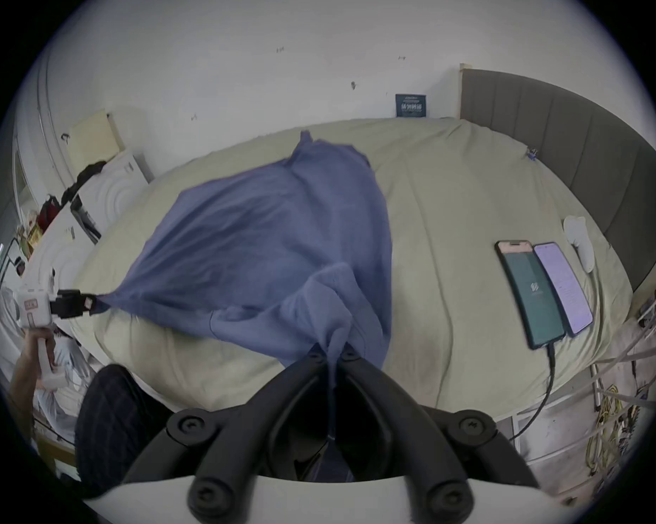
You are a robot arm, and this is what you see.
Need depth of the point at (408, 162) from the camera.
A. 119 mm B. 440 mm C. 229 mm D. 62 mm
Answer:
B
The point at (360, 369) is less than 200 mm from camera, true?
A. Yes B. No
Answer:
A
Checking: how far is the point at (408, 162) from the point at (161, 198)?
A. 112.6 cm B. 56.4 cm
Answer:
A
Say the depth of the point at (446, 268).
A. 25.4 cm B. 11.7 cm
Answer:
A
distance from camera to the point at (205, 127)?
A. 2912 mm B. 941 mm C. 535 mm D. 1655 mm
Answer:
B
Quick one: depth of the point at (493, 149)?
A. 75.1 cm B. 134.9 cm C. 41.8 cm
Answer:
C
